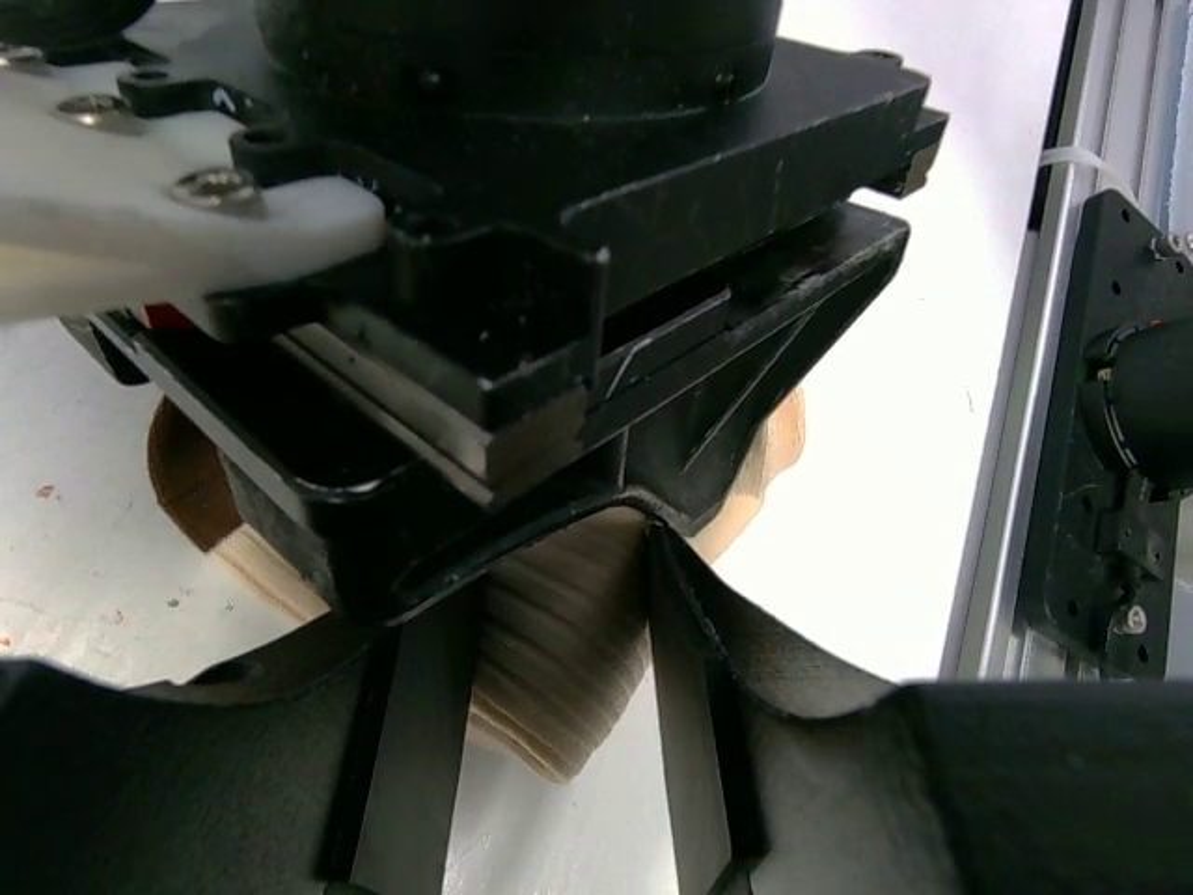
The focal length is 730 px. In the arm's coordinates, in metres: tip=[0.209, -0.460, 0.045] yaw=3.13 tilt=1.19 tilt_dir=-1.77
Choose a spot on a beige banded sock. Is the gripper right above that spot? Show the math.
Beige banded sock: pixel (565, 653)
Going straight down, the gripper lands at: (564, 538)
Error right in the image ≈ -0.003 m
Error up in the image ≈ -0.023 m
Image right, in the arm's axes = (cos(yaw), sin(yaw)) = (cos(3.13), sin(3.13)) = (-1.000, 0.012)
Image up, in the arm's axes = (-sin(yaw), cos(yaw)) = (-0.012, -1.000)
Move = error right × image right + error up × image up = -0.003 × (-1.000, 0.012) + (-0.023) × (-0.012, -1.000) = (0.003, 0.023) m
Goal = tip + move = (0.209, -0.460) + (0.003, 0.023) = (0.212, -0.437) m
Length of the move = √(0.003² + 0.023²) = 0.023 m
Lined up (within 0.02 m)? 0.023 ≥ 0.02, so no
